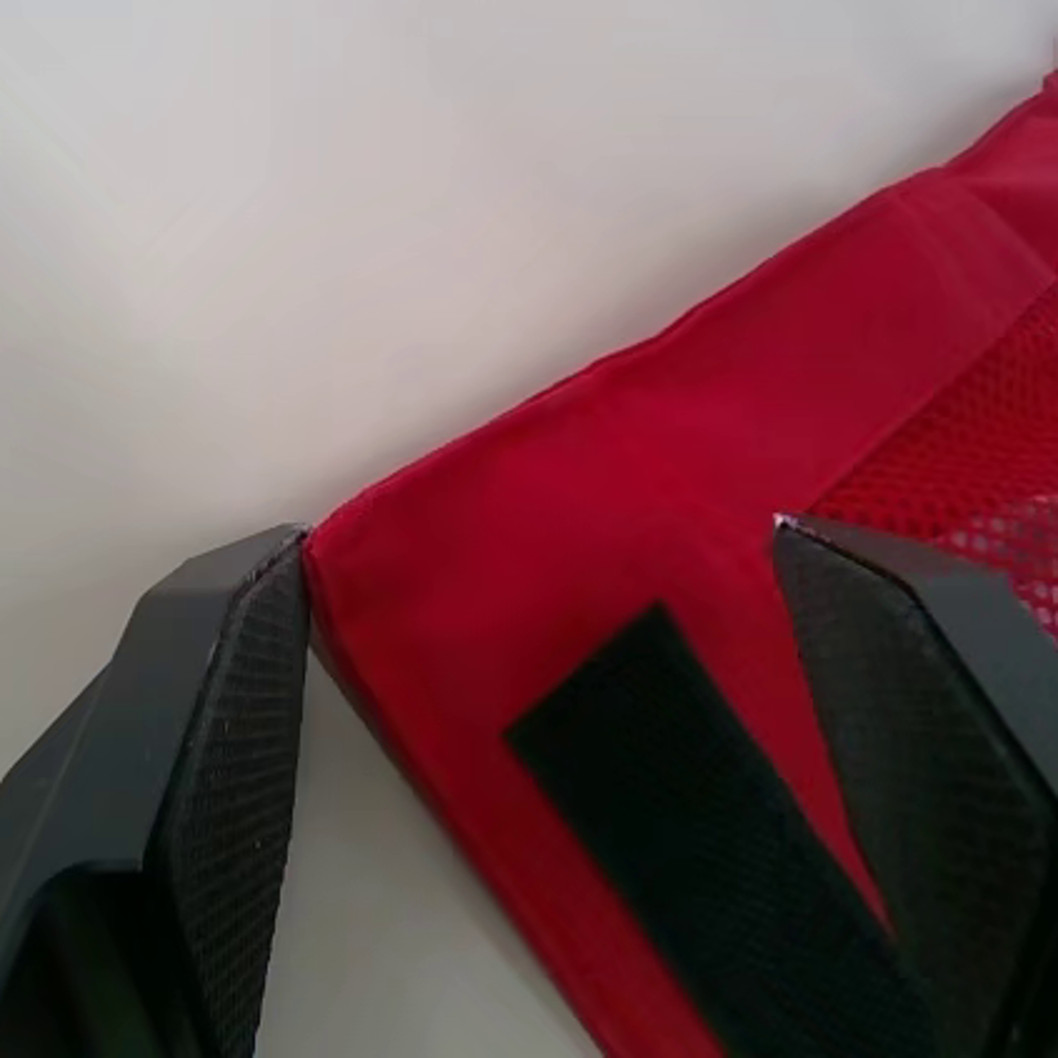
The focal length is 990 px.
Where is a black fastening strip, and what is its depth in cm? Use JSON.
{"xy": [701, 861], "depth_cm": 10.1}
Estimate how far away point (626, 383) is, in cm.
12.8
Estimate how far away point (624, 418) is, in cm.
12.5
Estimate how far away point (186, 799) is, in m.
0.06
